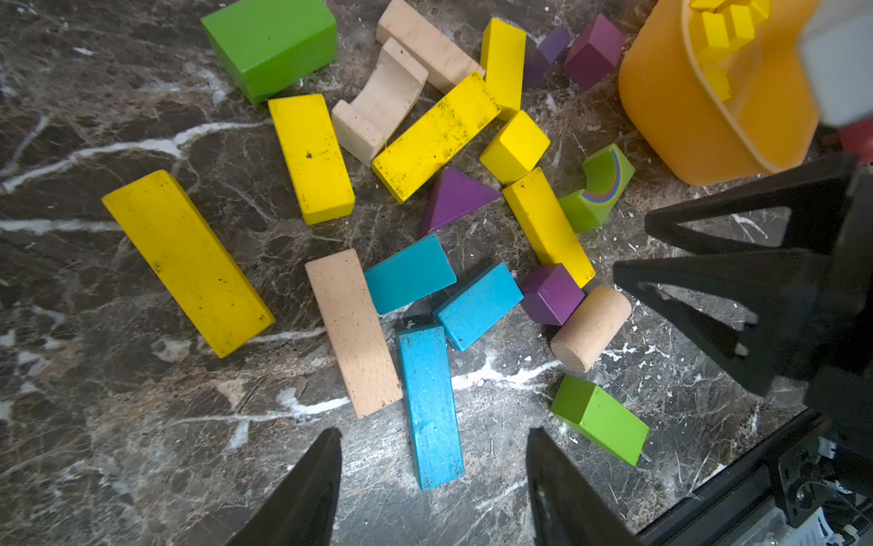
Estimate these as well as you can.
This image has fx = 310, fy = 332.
What's the hand-relative offset to the yellow building blocks? I need it in mm. -> For the tool tip to get to the yellow building blocks, move it 2 mm to the right, 72 mm up and 147 mm forward.
The long scuffed yellow plank - right of the hand or not? -> no
Tell me the up/down offset of the long scuffed yellow plank relative to the end effector's line of sight in the wrist image. I need it in mm. -> In the wrist camera image, the vertical offset of the long scuffed yellow plank from the gripper's pointing line is 23 mm up.
How far ahead, along the approach direction, is the long scuffed yellow plank from the gripper fingers? I need it in mm. -> The approach depth from the fingertips to the long scuffed yellow plank is about 76 mm.
How far forward is the long blue bar, measured from the fingertips along where the gripper points? I need it in mm. -> Depth-wise, along the approach, the long blue bar lies in front of the fingers by 71 mm.
Relative to the gripper, how far over to the left or right is the long blue bar? I need it in mm. -> The horizontal offset in the image from the tool tip to the long blue bar is 3 mm to the left.
